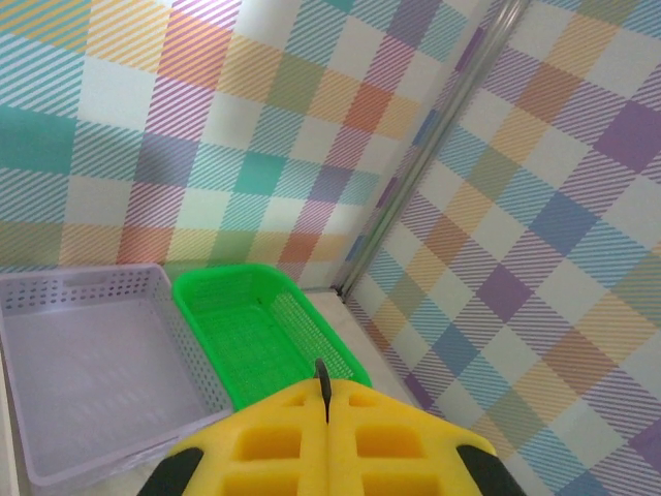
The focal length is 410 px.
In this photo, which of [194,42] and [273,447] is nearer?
[273,447]

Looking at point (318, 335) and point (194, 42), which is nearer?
point (194, 42)

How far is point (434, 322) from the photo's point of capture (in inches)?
37.15

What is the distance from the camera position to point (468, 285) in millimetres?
880

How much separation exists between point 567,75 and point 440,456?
2.844 ft

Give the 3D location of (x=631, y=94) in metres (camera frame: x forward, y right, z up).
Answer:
(0.659, 0.504, 0.254)

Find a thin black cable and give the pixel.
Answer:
(322, 384)

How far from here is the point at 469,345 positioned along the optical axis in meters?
0.88

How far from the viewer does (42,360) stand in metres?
0.61

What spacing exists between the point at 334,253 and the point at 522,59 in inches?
23.19

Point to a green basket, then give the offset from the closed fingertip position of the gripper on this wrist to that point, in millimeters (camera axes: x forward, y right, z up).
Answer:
(259, 331), offset (760, -137, -137)

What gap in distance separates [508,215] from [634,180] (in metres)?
0.21

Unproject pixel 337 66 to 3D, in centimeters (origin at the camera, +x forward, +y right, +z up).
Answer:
(69.9, 2.2, 31.6)

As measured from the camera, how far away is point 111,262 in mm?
721

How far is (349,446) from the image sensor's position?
64 millimetres

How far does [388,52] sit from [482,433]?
2.572 feet

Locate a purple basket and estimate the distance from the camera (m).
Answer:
[94, 362], 0.643 m

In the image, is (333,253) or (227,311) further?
(333,253)

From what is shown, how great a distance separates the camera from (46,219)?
613mm

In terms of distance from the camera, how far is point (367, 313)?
1.11 m
